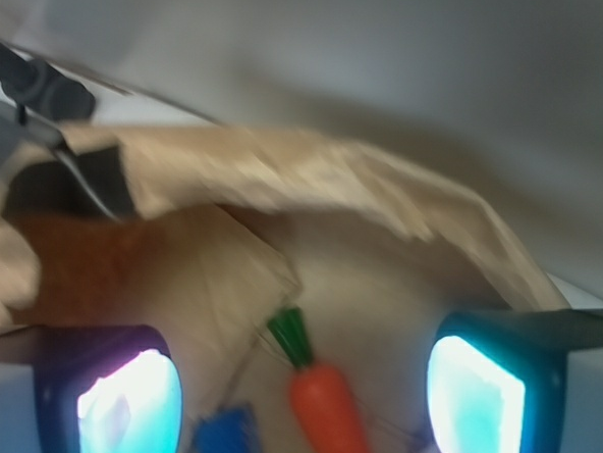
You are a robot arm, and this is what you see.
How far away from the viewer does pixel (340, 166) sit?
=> About 0.092 m
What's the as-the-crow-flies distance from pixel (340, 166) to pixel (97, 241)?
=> About 0.156 m
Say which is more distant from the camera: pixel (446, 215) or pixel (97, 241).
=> Pixel (97, 241)
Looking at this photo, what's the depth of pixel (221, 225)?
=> About 0.200 m
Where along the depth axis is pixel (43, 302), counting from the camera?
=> About 0.168 m
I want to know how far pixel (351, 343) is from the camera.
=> About 0.183 m
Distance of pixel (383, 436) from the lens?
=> About 0.173 m
